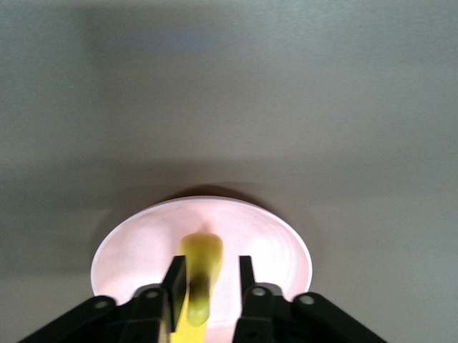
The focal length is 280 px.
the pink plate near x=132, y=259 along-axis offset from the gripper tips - 8.2cm
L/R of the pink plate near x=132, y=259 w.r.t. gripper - left
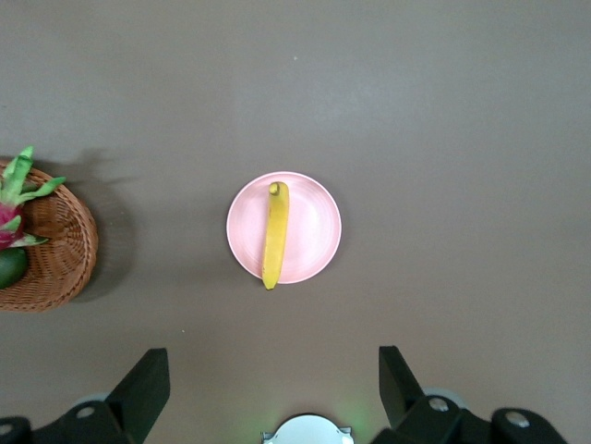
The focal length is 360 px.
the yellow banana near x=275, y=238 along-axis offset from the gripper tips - 44.6cm
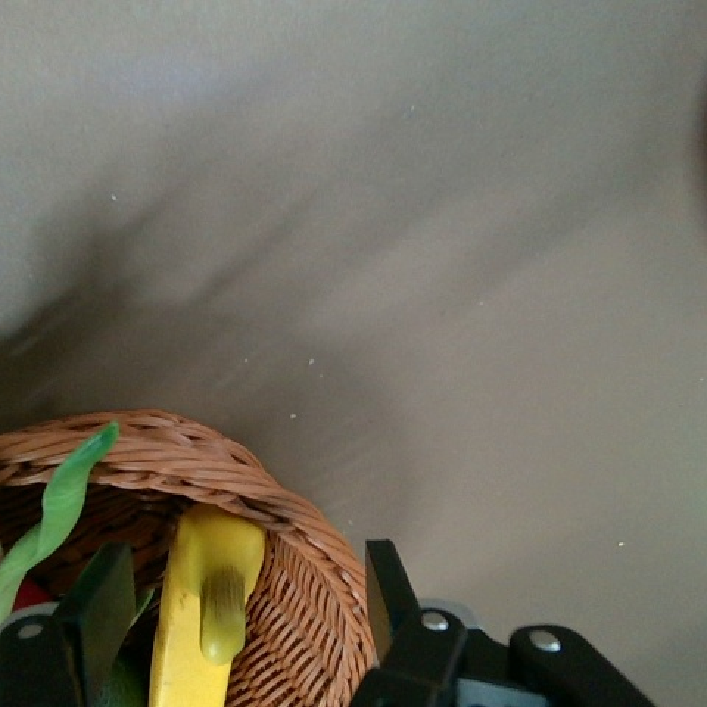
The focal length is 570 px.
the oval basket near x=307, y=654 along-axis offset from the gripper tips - 10.4cm
